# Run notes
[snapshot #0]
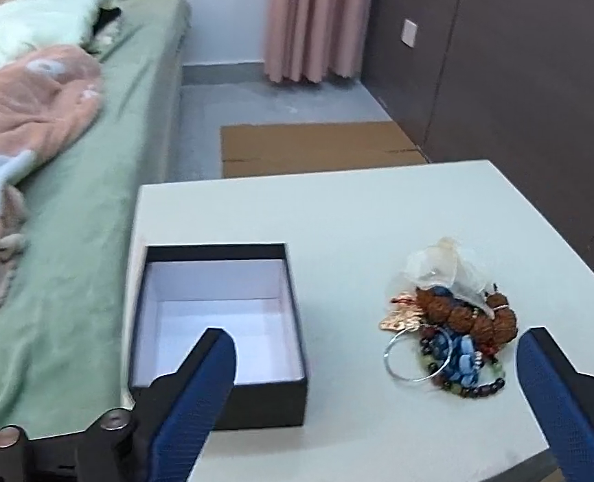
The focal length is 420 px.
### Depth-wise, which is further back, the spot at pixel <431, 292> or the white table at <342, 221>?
The white table at <342, 221>

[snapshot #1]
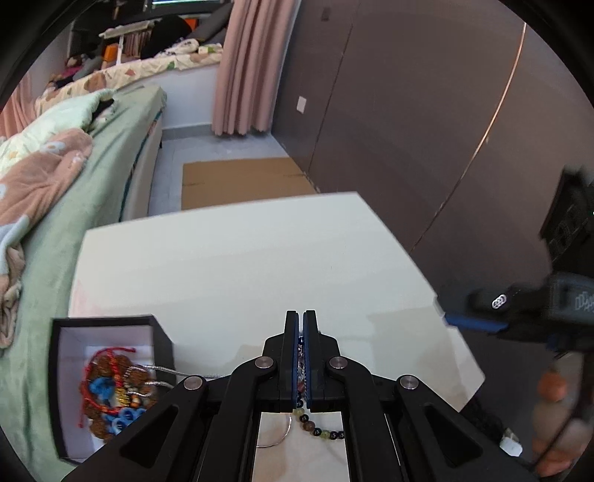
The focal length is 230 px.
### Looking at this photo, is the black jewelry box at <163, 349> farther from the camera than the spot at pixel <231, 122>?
Nope

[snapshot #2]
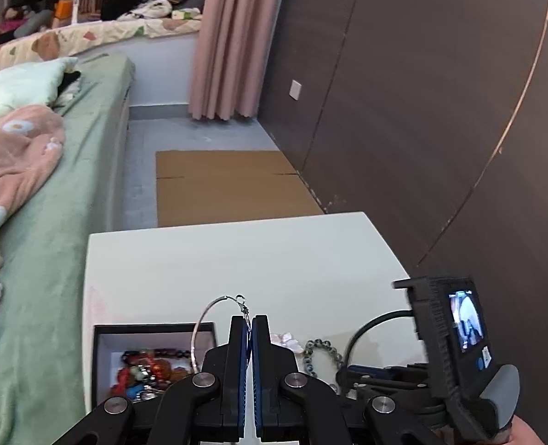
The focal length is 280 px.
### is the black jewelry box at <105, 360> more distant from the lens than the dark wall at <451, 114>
Nope

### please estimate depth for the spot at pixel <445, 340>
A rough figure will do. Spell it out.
Fourteen centimetres

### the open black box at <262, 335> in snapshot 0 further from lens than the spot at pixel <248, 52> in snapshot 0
Nope

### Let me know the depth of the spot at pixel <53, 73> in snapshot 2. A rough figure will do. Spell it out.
Fifty-five centimetres

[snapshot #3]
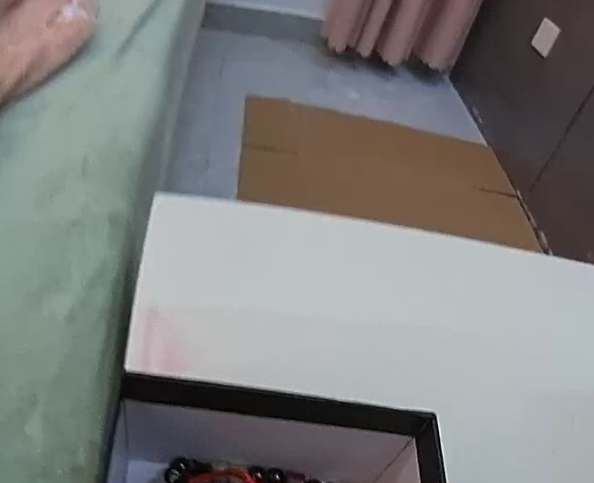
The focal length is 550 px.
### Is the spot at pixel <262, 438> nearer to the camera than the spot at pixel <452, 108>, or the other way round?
The spot at pixel <262, 438>

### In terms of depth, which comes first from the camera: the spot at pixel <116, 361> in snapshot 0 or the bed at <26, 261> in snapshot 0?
The spot at pixel <116, 361> in snapshot 0

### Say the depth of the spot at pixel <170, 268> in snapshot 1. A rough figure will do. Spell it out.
Twenty-two centimetres

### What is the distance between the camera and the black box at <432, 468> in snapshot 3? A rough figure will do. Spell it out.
Sixteen centimetres

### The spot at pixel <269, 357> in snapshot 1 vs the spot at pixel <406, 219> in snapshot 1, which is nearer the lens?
The spot at pixel <269, 357> in snapshot 1

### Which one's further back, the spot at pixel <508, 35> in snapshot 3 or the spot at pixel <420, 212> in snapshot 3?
The spot at pixel <508, 35> in snapshot 3

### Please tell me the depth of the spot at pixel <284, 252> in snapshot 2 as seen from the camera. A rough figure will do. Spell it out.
Thirty-eight centimetres

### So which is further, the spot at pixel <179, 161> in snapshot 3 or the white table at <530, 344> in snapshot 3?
The spot at pixel <179, 161> in snapshot 3

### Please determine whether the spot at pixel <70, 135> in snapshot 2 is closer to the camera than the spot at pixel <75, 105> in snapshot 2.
Yep

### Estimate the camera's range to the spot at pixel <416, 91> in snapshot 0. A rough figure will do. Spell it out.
One hundred thirty-seven centimetres

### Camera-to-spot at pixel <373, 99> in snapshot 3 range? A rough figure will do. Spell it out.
One hundred fifty centimetres

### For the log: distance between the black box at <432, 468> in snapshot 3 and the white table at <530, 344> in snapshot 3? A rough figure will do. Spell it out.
Sixteen centimetres

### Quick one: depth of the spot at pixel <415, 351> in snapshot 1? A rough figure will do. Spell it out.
Twenty-one centimetres

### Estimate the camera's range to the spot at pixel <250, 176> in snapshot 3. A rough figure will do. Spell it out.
One hundred ten centimetres

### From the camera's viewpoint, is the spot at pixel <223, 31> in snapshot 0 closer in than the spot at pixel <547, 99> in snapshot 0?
Nope

